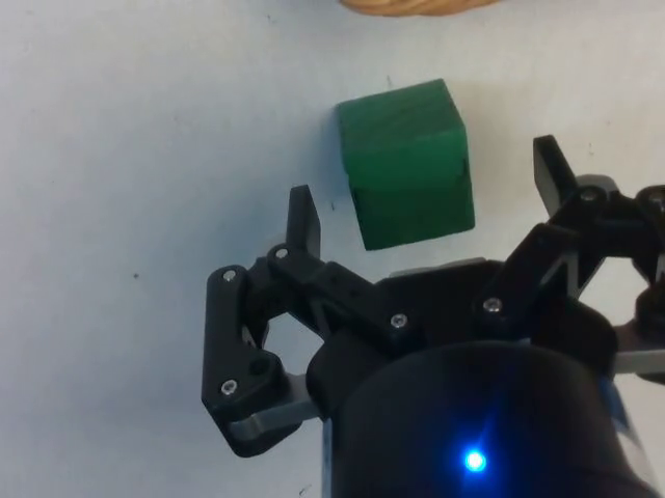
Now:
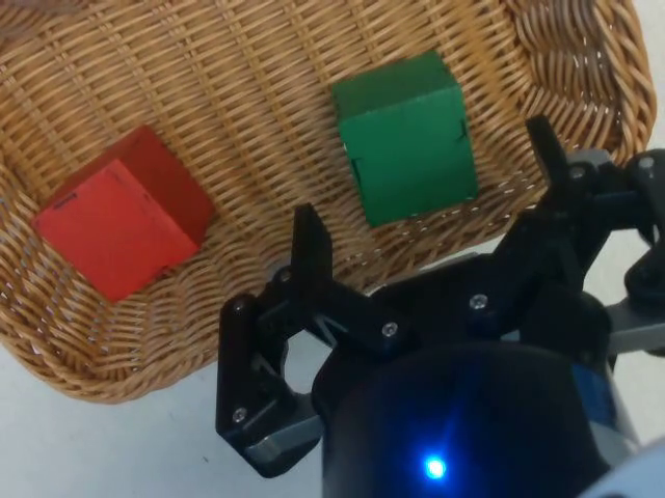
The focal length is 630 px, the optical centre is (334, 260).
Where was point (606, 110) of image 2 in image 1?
out of view
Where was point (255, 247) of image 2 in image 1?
out of view
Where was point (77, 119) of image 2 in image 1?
out of view
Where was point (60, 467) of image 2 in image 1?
[142, 158]
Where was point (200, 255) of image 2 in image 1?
out of view
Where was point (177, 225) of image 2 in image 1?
out of view
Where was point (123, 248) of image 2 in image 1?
out of view
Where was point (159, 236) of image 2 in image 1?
out of view
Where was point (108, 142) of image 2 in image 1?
out of view
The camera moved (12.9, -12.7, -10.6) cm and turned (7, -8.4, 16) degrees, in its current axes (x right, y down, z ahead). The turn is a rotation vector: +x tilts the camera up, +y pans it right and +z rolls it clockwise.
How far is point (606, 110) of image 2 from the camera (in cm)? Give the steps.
Same point in image 1: out of view, so can't triangulate
Depth by eye ≈ 26.5 cm
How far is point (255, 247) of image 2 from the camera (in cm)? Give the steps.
Same point in image 1: out of view, so can't triangulate
Depth by eye ≈ 32.3 cm
